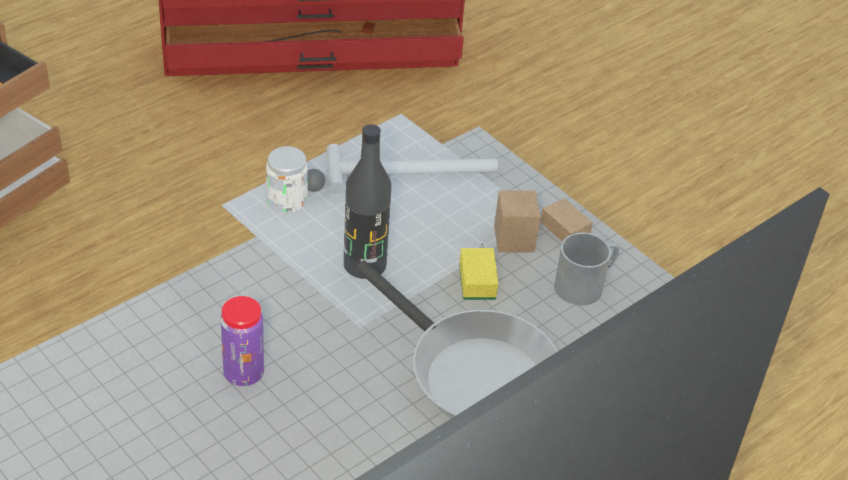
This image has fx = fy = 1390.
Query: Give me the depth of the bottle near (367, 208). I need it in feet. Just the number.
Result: 7.5
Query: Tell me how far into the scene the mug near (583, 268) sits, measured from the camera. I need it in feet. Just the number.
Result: 7.7
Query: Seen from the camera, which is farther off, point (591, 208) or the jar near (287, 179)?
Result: point (591, 208)
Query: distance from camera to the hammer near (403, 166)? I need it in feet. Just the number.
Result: 8.5
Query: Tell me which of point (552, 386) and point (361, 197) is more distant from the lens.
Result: point (361, 197)
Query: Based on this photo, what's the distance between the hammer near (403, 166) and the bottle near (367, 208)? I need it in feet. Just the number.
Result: 1.0
